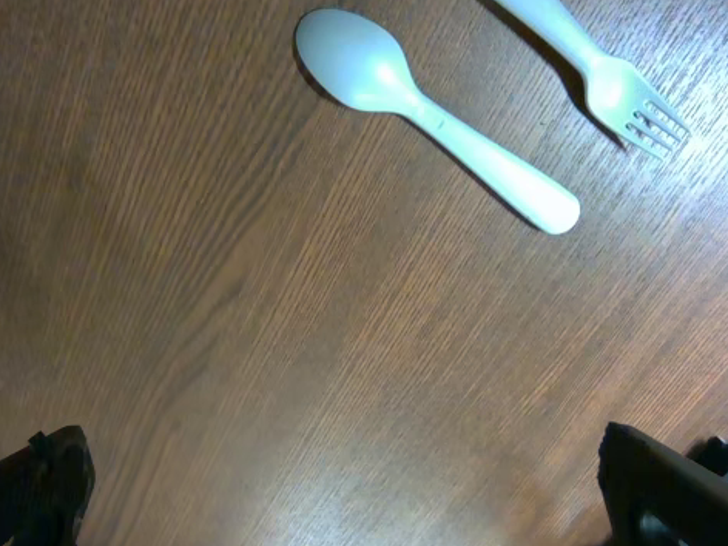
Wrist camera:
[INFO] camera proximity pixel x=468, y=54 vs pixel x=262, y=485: Pixel x=468, y=54.
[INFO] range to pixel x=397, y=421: 30.1 cm.
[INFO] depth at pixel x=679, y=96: 24.3 cm.
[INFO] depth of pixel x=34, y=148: 21.5 cm.
